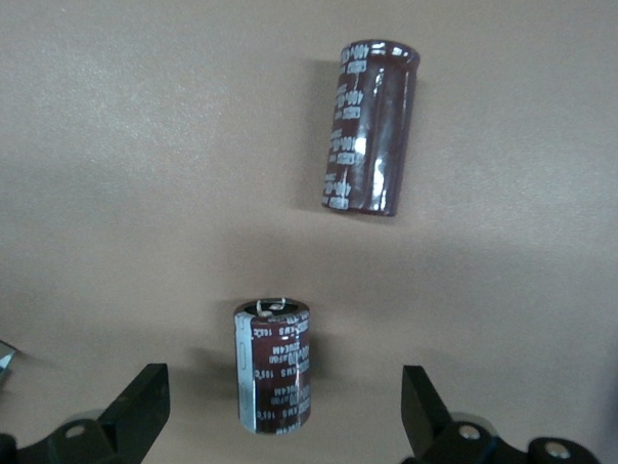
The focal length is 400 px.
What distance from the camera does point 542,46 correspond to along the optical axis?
17.1 cm

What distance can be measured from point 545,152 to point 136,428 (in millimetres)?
195

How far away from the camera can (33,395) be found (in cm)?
17.2

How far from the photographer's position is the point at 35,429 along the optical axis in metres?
0.174

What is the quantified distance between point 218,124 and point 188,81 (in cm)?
2.1

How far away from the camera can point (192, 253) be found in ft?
0.559

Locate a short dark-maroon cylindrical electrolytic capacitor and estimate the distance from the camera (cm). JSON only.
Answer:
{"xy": [272, 366], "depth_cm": 14.9}

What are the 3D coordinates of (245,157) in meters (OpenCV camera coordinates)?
(-0.027, -0.031, 0.168)

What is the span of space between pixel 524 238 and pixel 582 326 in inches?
2.10

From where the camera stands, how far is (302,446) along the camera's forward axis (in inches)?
7.22

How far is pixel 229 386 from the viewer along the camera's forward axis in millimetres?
178

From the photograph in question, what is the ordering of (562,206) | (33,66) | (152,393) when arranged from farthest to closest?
1. (562,206)
2. (33,66)
3. (152,393)

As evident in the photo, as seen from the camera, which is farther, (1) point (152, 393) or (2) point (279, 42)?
(2) point (279, 42)

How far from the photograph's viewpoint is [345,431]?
184mm

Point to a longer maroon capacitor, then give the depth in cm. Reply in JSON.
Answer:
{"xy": [368, 127], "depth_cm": 14.2}

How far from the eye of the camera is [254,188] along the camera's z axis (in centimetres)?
16.9

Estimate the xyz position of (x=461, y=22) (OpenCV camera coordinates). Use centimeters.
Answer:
(6.5, -8.9, 16.8)

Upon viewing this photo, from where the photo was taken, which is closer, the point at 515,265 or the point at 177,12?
the point at 177,12

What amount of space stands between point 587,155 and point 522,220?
0.136 feet
